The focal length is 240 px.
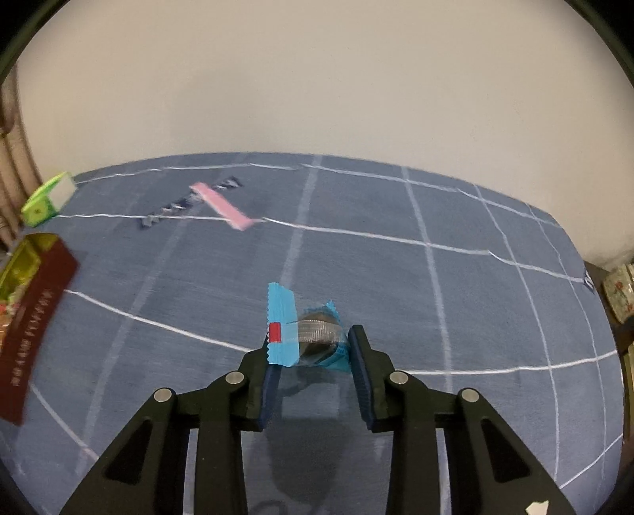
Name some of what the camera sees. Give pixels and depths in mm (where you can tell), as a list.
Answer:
- tissue pack [48, 198]
- blue-wrapped round snack [317, 337]: 98 mm
- tin [24, 254]

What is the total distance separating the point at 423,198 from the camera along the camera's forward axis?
285 millimetres

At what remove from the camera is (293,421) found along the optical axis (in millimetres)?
127

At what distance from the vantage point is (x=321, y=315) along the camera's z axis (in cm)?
10.8

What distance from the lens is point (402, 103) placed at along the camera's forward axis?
0.861 feet

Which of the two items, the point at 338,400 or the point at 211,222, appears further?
the point at 211,222

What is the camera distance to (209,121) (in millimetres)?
318

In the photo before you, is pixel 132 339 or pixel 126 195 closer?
pixel 132 339

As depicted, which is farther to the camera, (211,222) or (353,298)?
(211,222)

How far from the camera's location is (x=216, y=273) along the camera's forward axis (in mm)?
198

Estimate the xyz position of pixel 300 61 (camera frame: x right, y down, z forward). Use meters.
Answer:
(-0.022, -0.281, 0.241)

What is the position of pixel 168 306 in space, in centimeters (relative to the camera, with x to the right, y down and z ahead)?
(-12.2, 3.1, 17.3)

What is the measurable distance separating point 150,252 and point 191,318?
103 millimetres

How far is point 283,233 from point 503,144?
0.36m

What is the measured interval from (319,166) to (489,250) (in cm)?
25.0

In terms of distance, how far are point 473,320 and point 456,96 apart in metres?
0.29

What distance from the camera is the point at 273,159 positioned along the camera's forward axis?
1.108 ft

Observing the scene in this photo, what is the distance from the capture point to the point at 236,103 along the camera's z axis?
29.4cm
